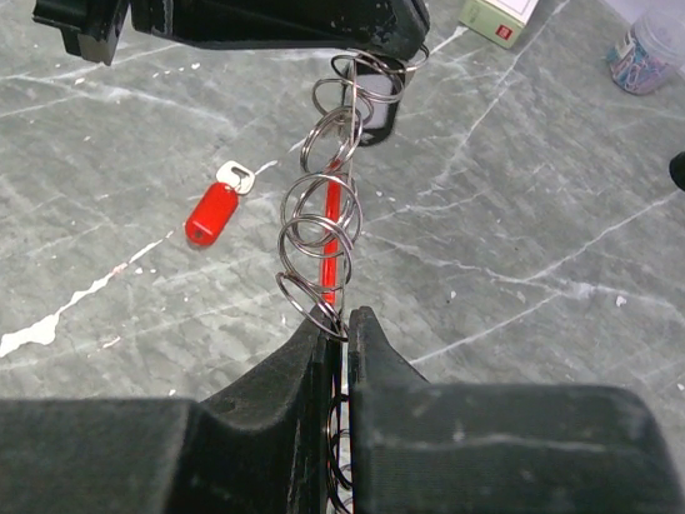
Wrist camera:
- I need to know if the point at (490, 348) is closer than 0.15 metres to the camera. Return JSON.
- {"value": false}
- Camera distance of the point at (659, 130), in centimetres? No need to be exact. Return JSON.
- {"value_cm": 45}
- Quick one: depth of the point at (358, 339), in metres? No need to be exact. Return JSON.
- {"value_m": 0.11}
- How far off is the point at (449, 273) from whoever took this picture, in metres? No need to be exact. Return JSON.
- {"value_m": 0.36}
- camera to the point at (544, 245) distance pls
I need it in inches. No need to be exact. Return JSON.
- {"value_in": 15}
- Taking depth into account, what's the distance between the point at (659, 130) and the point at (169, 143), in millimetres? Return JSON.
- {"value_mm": 434}
